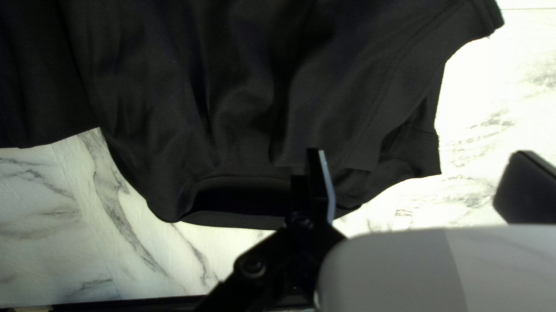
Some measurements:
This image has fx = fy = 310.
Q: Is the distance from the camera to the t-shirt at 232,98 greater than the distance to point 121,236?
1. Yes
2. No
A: 2
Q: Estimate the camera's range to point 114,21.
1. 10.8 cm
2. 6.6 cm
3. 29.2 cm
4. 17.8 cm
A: 4
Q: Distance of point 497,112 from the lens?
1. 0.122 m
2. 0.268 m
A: 2
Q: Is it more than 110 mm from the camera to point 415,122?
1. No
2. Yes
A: 2
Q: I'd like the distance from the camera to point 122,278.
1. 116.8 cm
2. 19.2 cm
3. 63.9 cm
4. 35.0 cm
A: 4
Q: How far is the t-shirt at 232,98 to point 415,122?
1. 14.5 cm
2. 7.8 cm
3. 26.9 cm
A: 1
